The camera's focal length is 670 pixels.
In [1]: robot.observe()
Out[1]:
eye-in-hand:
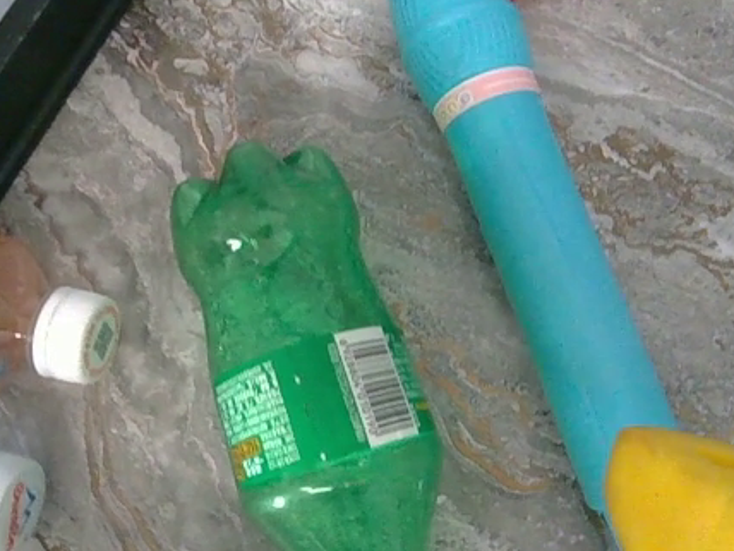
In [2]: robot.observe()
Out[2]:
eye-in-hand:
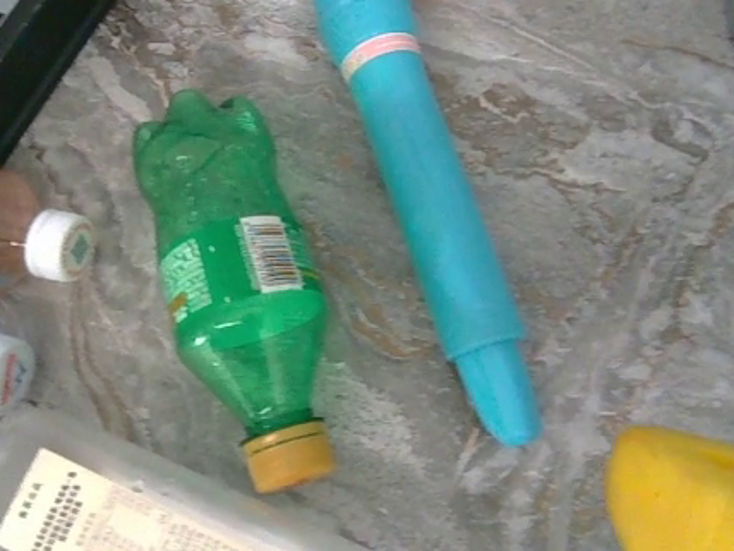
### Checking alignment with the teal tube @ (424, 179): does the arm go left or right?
Right

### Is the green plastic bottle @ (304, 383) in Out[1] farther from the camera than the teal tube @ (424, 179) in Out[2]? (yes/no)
No

